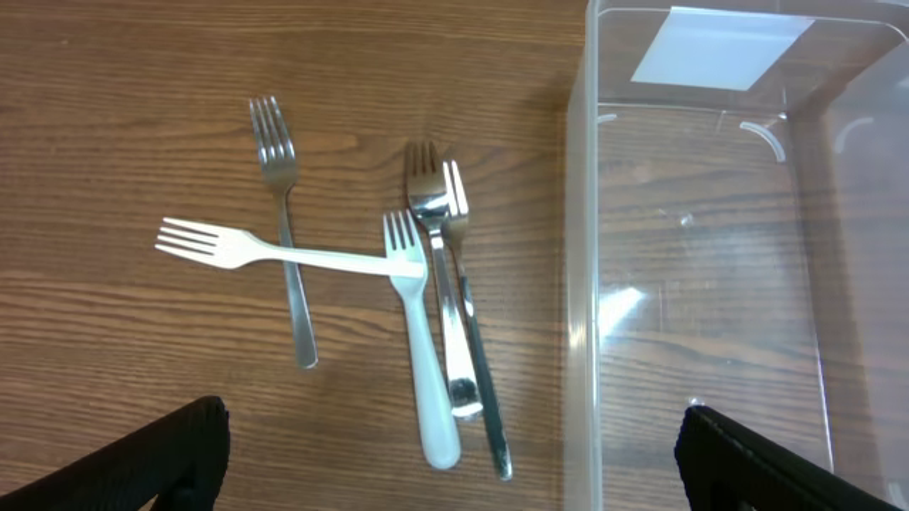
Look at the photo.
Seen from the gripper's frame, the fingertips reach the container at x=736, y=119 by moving twenty centimetres right, two centimetres up and twenty-seven centimetres forward.
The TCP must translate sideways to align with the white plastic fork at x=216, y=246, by sixteen centimetres left.
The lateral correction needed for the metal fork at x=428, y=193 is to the left.
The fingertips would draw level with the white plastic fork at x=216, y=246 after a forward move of twenty-one centimetres.
